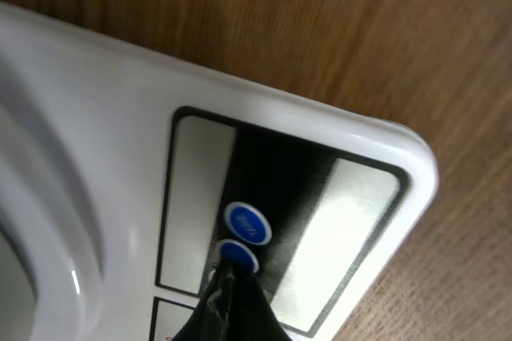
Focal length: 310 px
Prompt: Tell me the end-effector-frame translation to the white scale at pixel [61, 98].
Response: It's 5 cm to the left, 5 cm up and 1 cm forward in the gripper's frame.

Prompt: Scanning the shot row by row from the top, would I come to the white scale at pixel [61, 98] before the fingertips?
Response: Yes.

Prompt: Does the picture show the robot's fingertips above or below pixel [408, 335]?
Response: The robot's fingertips appear above pixel [408, 335] in the picture.

